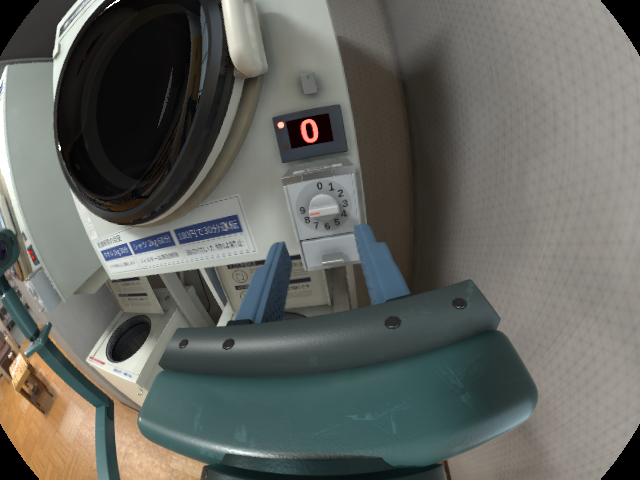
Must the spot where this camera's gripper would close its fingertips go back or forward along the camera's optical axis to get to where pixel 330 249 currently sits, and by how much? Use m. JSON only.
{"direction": "forward", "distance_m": 0.090}

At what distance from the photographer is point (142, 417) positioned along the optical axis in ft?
0.115

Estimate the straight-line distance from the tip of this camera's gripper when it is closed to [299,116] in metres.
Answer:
0.163

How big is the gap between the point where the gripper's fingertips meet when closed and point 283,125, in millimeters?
160

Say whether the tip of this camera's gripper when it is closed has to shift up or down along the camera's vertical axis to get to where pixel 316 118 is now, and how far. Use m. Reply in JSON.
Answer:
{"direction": "up", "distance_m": 0.141}

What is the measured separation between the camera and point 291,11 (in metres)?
0.161

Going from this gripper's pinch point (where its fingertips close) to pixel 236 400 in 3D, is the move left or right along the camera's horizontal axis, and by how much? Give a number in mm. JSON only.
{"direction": "left", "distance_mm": 22}

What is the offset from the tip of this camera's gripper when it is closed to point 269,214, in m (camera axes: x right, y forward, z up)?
(-0.068, 0.134, 0.037)

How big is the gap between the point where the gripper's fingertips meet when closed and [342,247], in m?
0.092

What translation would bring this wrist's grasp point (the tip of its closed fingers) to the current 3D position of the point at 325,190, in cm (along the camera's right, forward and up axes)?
(0.4, 6.2, 5.2)

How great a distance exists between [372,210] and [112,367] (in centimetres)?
143.4

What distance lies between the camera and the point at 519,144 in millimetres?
288

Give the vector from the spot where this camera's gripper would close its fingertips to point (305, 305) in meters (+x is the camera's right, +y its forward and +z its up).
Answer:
(-0.053, 0.621, -0.231)

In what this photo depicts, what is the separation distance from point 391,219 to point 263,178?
92.2 cm

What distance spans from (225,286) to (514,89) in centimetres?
100.8

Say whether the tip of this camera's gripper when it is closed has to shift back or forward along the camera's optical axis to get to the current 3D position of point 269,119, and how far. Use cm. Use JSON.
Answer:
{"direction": "forward", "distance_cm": 7.7}

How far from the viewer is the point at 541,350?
10.07 inches

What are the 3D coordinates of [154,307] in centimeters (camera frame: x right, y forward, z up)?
(-79.5, 82.8, -32.4)

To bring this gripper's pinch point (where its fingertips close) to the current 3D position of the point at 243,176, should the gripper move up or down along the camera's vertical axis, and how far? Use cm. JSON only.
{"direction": "up", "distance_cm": 8.4}

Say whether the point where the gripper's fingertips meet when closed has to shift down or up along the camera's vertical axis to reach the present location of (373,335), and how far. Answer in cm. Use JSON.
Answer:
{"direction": "down", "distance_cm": 2.1}
